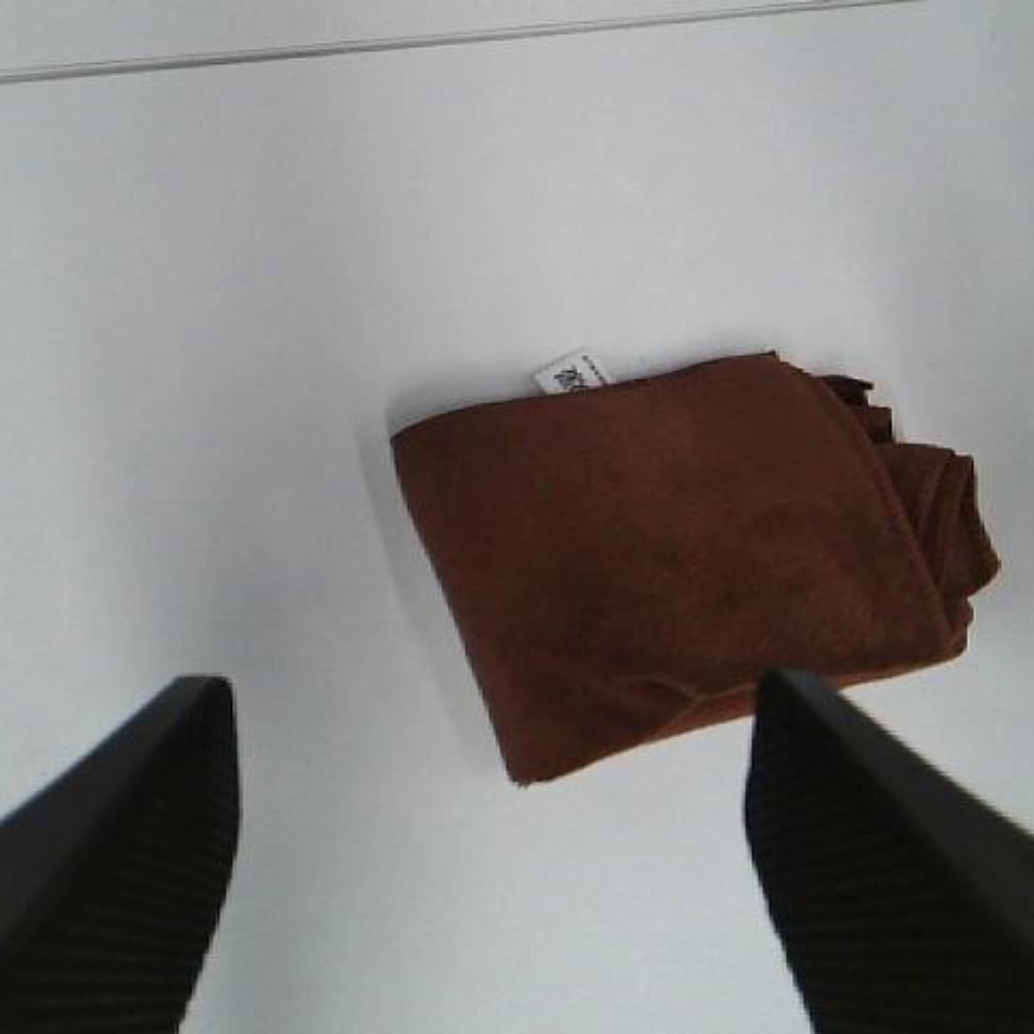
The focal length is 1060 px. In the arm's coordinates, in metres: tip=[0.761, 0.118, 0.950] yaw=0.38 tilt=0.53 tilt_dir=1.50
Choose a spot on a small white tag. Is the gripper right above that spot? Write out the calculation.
Small white tag: pixel (574, 371)
Going straight down, the gripper lands at: (301, 639)
Gap right in the image ≈ 0.089 m
Gap up in the image ≈ 0.091 m
Image right, in the arm's axes = (cos(yaw), sin(yaw)) = (cos(0.38), sin(0.38)) = (0.929, 0.371)
Image up, in the arm's axes = (-sin(yaw), cos(yaw)) = (-0.371, 0.929)
Move = gap right × image right + gap up × image up = 0.089 × (0.929, 0.371) + 0.091 × (-0.371, 0.929) = (0.049, 0.118) m
New position = tip + move = (0.761, 0.118) + (0.049, 0.118) = (0.810, 0.236) m
Length of the move = √(0.049² + 0.118²) = 0.128 m
Lined up (within 0.02 m)? 0.128 ≥ 0.02, so no
